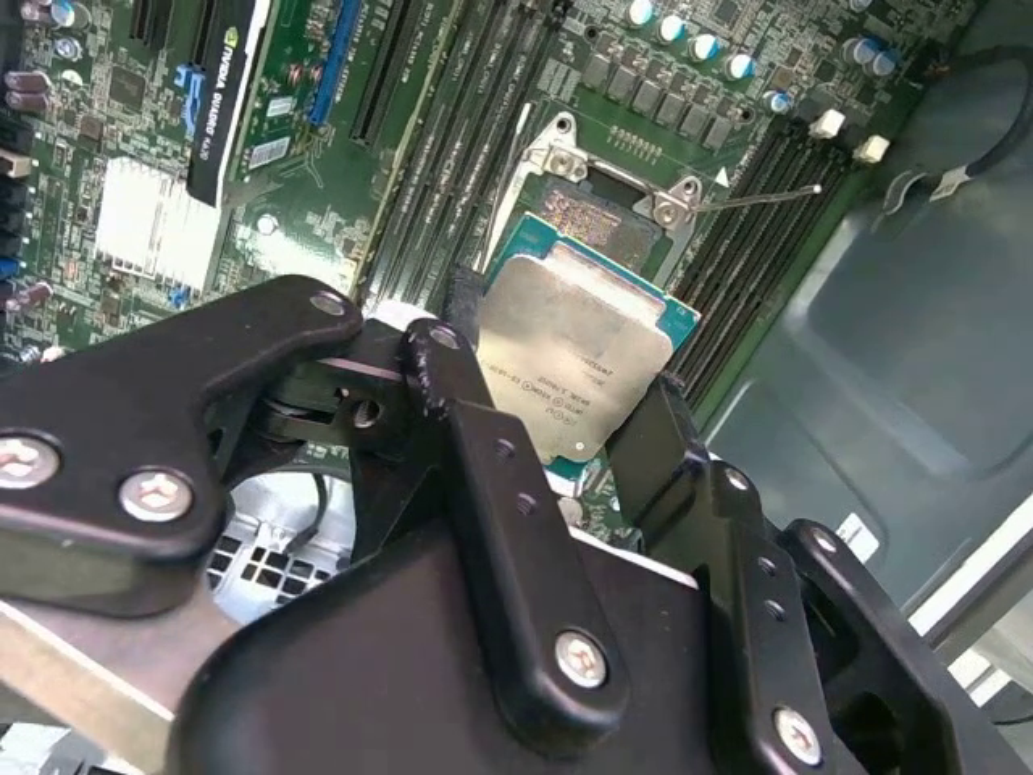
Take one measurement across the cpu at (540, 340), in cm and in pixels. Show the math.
True span ~ 4.2 cm
Endpoints: (483, 305), (638, 400)
Span in pixels = sqrt((638 - 483)**2 + (400 - 305)**2) = 182 px
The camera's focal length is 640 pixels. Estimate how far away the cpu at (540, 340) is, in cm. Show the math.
Depth = focal length * true span / span in pixels = 640 * 4.2 / 182 = 14.8 cm
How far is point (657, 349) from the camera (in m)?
0.140
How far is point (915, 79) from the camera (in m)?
0.240
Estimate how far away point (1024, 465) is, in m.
0.147
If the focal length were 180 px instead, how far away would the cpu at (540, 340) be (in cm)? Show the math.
Depth = focal length * true span / span in pixels = 180 * 4.2 / 182 = 4.2 cm
